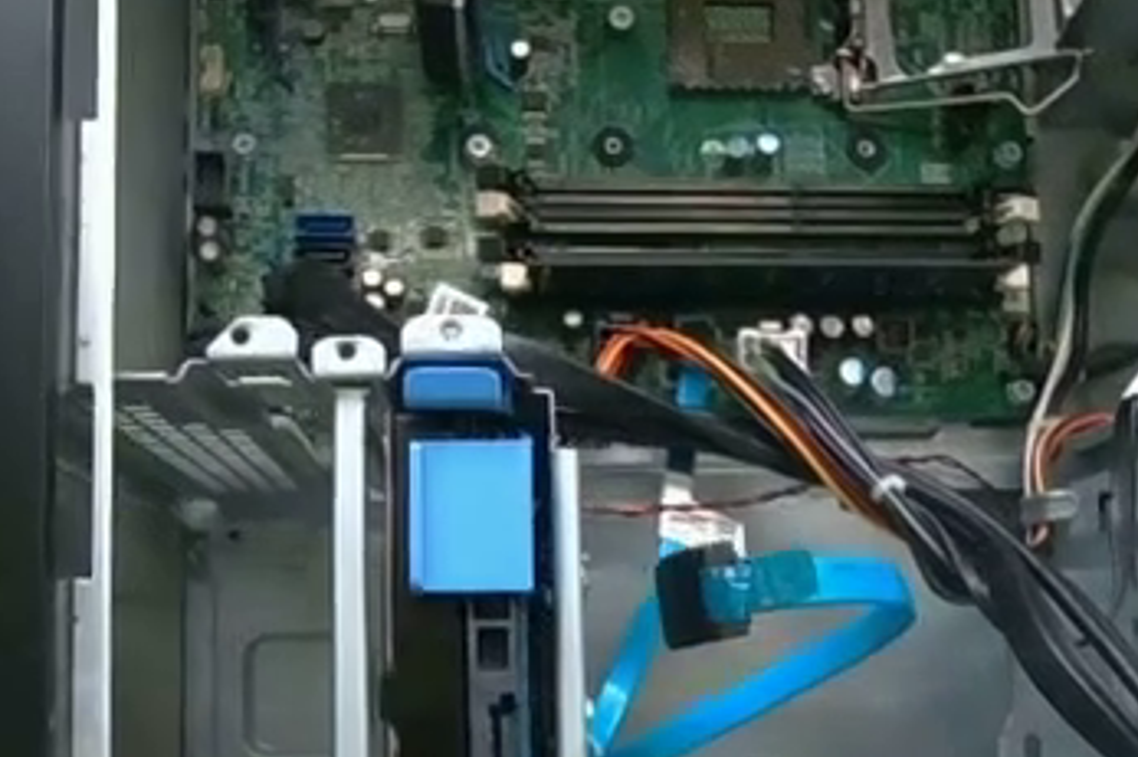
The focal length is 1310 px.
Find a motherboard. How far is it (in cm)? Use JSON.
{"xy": [582, 50], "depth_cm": 37.9}
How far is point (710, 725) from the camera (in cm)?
27.2
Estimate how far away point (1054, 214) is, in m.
0.395
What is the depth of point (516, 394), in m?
0.234
